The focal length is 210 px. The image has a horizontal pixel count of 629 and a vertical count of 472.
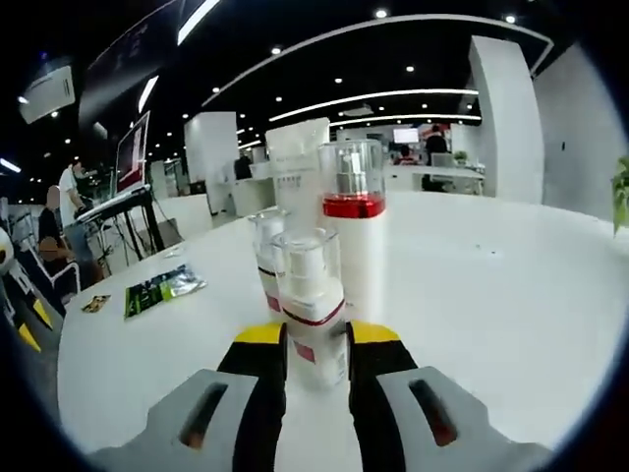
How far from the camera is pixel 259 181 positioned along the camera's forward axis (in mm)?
3616

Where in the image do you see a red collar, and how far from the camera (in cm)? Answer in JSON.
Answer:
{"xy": [354, 207], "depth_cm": 12.2}

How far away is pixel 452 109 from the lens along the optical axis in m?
3.96

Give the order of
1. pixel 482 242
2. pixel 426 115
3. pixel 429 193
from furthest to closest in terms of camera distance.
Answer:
1. pixel 426 115
2. pixel 429 193
3. pixel 482 242

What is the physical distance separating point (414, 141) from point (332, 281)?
201.09 inches

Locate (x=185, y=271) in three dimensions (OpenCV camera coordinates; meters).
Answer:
(-0.245, 0.074, 0.328)

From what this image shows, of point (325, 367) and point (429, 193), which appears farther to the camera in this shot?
point (429, 193)

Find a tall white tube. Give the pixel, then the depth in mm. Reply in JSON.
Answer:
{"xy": [295, 162], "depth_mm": 145}

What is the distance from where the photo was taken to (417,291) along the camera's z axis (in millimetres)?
229

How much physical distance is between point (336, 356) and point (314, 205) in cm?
10.3

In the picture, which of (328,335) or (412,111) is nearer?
(328,335)

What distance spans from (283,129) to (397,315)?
21.0 centimetres

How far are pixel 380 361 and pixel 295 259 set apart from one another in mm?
61

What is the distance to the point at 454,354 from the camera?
13.1cm

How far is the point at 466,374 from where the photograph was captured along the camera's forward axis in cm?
10.7

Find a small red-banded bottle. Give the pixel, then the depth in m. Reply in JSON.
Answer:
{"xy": [314, 310], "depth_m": 0.097}

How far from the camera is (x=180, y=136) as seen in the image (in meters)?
4.23

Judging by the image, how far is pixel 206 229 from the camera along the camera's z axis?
77.54 inches

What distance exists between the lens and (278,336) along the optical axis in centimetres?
9.3

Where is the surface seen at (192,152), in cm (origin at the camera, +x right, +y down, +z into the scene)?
(-293.4, -187.5, 402.8)
